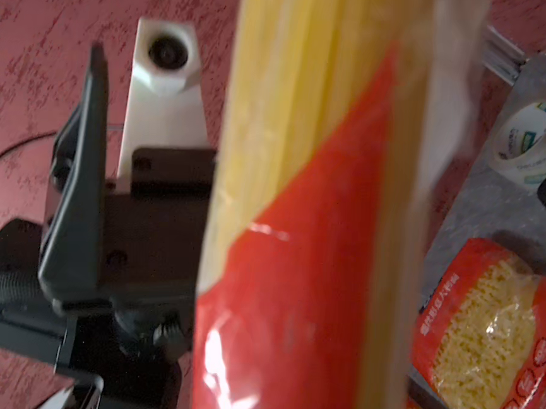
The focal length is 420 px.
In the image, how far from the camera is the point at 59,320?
0.798ft

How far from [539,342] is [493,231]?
8.43 inches

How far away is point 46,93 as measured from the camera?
598mm

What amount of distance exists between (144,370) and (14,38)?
21.19 inches

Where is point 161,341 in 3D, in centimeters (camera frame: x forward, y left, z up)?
(22.5, 5.8, -6.7)

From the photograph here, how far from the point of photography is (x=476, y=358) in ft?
1.40

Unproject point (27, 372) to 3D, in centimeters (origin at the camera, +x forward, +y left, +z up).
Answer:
(61.8, 35.6, -22.7)

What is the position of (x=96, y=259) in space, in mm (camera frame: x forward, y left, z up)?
(151, 63, -18)

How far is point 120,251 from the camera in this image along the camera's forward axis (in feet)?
0.56

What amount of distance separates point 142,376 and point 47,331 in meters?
0.06

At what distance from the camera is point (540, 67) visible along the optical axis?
2.056ft

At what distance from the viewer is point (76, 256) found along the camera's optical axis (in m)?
0.15

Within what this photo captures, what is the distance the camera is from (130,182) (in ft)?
0.63

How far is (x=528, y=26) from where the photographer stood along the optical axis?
645mm

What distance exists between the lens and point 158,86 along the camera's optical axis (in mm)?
221

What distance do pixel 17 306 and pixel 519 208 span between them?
0.53 m
